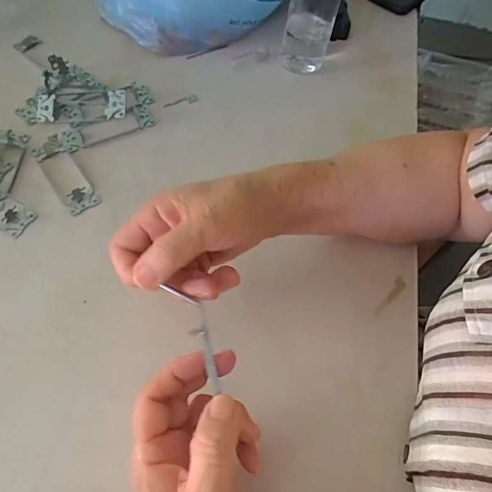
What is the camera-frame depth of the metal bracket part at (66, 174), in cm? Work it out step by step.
Edge pixels: (47, 137), (93, 207)
True span across the line of sight: about 8.8 cm
Span in pixels = sqrt((93 - 47)^2 + (207 - 137)^2) = 84 px
Focal length: about 390 px
Distance from the camera = focal length * true span / span in pixels = 390 * 8.8 / 84 = 40.9 cm
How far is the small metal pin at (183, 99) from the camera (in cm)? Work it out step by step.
Edge pixels: (163, 107), (197, 96)
True span across the line of sight: about 4.4 cm
Span in pixels = sqrt((197 - 163)^2 + (107 - 96)^2) = 36 px
Distance from the camera = focal length * true span / span in pixels = 390 * 4.4 / 36 = 47.7 cm
